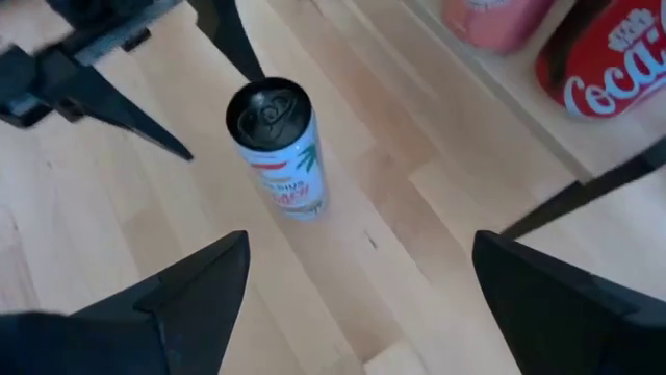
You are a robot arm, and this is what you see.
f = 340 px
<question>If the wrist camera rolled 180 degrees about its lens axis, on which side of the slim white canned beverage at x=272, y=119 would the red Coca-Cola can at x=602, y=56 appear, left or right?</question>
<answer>left</answer>
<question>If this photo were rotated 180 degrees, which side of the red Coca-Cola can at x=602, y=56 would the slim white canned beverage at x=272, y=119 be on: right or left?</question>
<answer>right</answer>
